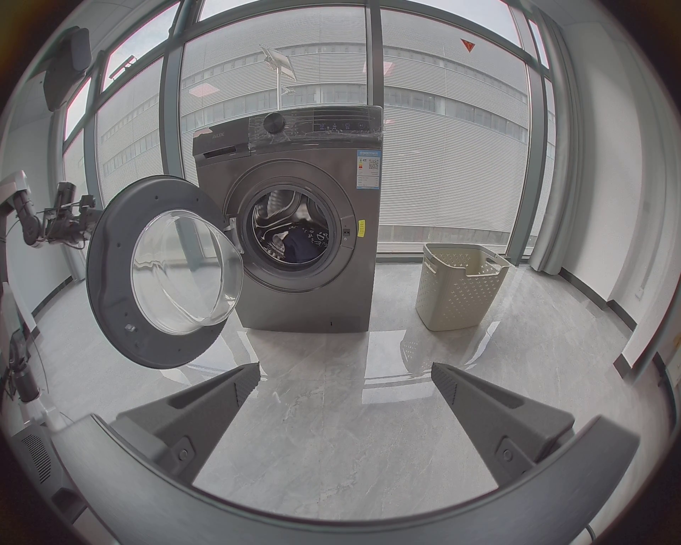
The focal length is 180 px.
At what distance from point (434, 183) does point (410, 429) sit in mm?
1396

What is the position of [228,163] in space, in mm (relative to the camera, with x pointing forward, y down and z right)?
(448, -324, -337)

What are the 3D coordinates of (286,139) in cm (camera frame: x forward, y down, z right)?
(42.2, -35.7, -15.1)

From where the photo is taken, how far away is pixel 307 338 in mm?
775

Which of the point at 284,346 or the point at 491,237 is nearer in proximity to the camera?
the point at 284,346

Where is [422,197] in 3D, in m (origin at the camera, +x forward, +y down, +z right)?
(1.202, -0.529, 0.577)

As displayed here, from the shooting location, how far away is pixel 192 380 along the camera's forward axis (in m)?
0.532

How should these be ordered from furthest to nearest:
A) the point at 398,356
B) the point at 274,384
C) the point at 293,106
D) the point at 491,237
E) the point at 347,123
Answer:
the point at 491,237 → the point at 293,106 → the point at 398,356 → the point at 274,384 → the point at 347,123

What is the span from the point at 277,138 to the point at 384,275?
40.50 inches

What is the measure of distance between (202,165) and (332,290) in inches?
24.26

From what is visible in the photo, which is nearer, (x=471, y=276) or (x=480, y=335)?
(x=471, y=276)

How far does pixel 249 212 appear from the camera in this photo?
535 mm

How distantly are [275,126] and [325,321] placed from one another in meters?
0.708

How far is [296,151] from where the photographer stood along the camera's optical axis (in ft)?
1.452

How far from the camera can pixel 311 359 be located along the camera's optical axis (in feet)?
2.222

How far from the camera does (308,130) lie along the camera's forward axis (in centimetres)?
41.1

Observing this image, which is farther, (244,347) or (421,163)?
(421,163)

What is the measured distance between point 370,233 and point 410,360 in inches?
20.44

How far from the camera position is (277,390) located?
1.821 ft

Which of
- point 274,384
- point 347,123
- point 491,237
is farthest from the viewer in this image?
point 491,237

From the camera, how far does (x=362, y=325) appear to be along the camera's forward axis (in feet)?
2.507

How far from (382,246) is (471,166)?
934 millimetres

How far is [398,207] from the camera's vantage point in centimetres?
123.3
